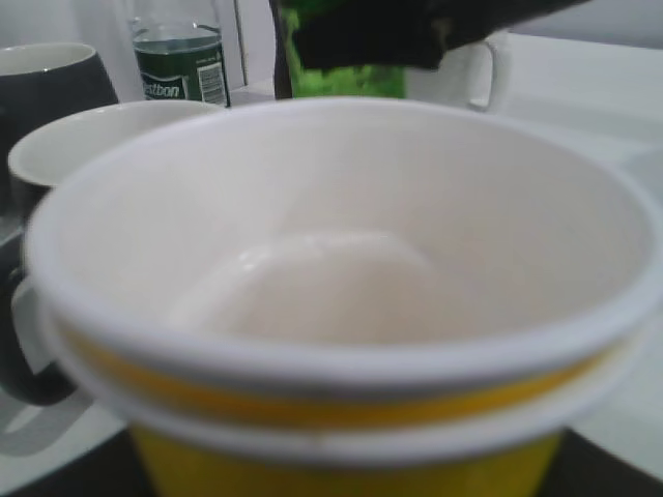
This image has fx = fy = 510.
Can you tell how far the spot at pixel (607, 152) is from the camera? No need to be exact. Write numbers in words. three hundred fifty-four millimetres
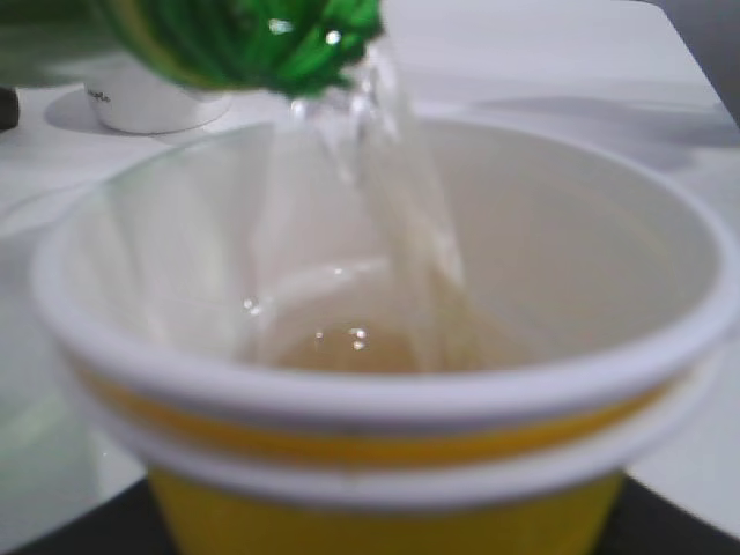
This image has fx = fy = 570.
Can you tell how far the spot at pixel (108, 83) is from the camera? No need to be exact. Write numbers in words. three hundred thirty-eight millimetres
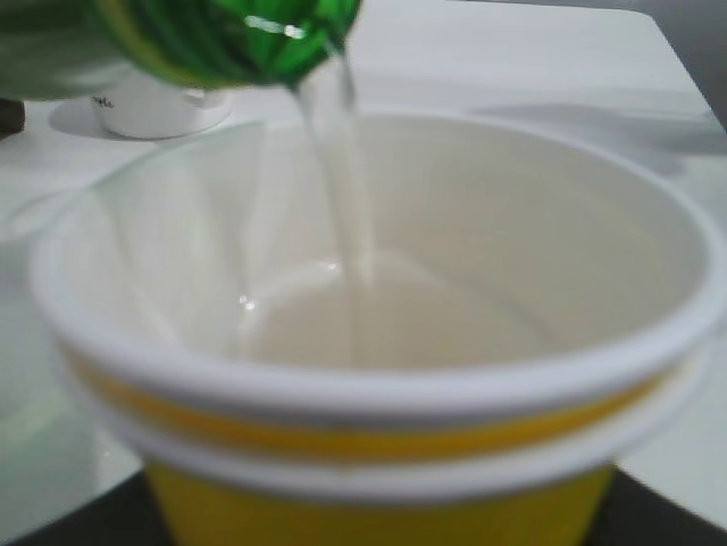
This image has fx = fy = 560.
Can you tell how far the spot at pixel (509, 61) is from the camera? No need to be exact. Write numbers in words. four hundred forty-nine millimetres
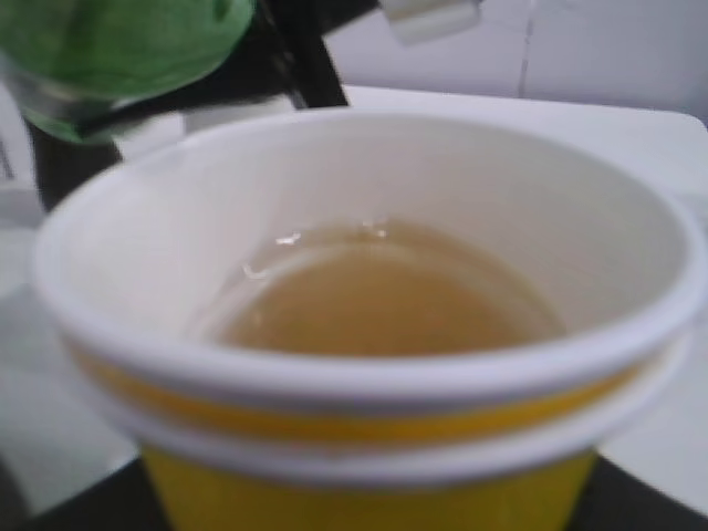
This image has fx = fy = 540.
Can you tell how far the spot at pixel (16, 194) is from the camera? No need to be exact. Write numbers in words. four hundred twenty-one millimetres
